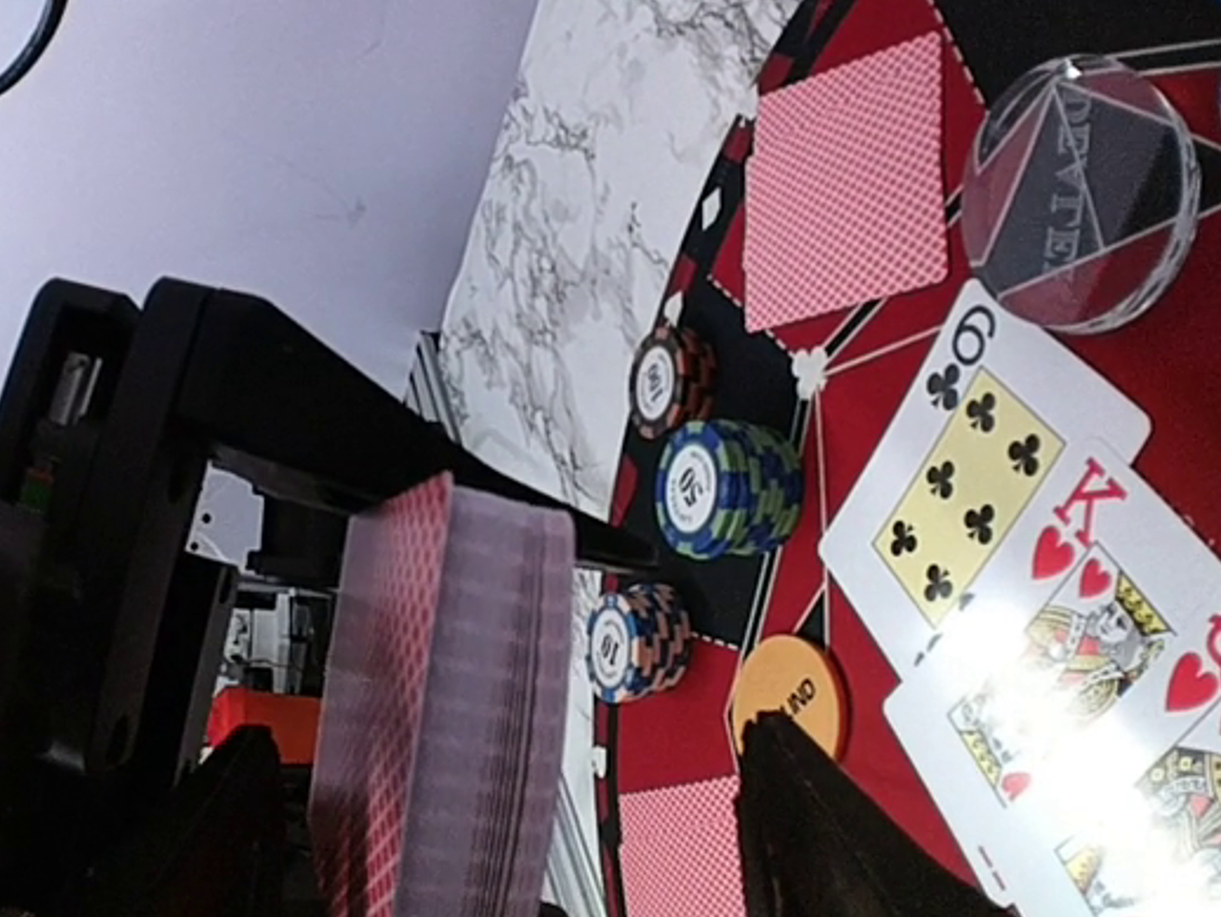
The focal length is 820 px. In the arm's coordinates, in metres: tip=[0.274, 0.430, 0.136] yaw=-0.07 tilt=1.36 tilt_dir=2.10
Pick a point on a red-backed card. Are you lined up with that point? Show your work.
Red-backed card: at (845, 168)
Going straight down, the gripper lands at: (513, 764)
Gap right in the image ≈ -0.024 m, ignoring height (the point only appears right of the landing spot because of the viewpoint)
Gap up in the image ≈ 0.154 m
Image right, in the arm's axes = (cos(yaw), sin(yaw)) = (cos(-0.07), sin(-0.07)) = (0.998, -0.070)
Image up, in the arm's axes = (-sin(yaw), cos(yaw)) = (0.070, 0.998)
Move = gap right × image right + gap up × image up = -0.024 × (0.998, -0.070) + 0.154 × (0.070, 0.998) = (-0.013, 0.155) m
Target = tip + move = (0.274, 0.430) + (-0.013, 0.155) = (0.261, 0.585) m
Length of the move = √((-0.013)² + 0.155²) = 0.156 m
Lined up (within 0.02 m)? 0.156 ≥ 0.02, so no
